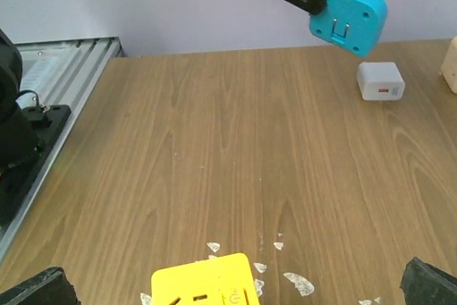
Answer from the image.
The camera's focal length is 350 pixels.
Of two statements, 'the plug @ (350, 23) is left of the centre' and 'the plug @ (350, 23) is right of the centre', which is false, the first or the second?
The first
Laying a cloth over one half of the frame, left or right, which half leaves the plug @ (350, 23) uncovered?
Left
